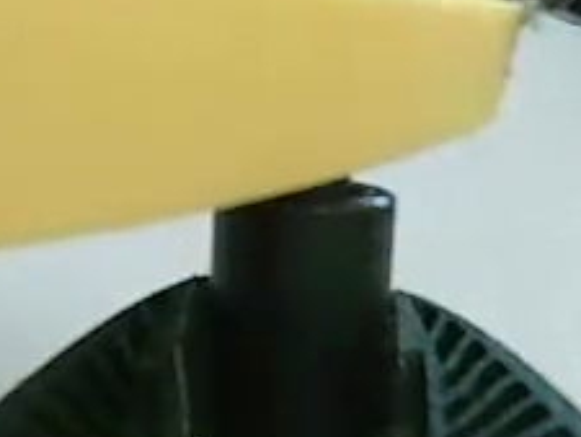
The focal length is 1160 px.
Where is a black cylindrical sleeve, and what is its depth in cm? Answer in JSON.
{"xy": [298, 396], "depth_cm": 12.0}
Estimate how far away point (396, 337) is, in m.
0.124
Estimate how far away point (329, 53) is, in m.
0.102
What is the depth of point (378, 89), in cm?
10.9
